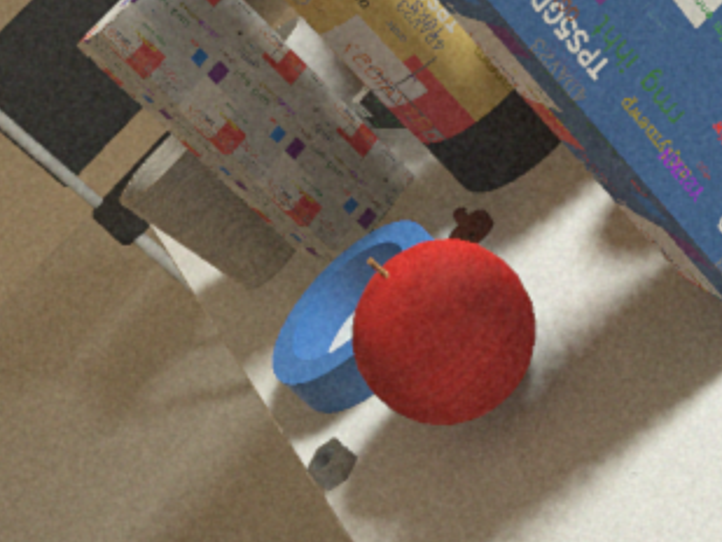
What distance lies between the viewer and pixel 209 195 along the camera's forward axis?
670mm

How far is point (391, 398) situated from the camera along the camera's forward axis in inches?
15.88

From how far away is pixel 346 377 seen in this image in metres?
0.496

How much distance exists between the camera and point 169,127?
0.635 m

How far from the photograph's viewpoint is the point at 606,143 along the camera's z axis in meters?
0.308

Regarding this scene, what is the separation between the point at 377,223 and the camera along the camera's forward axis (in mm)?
639

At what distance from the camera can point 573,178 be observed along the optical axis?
0.502m

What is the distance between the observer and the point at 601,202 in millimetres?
469
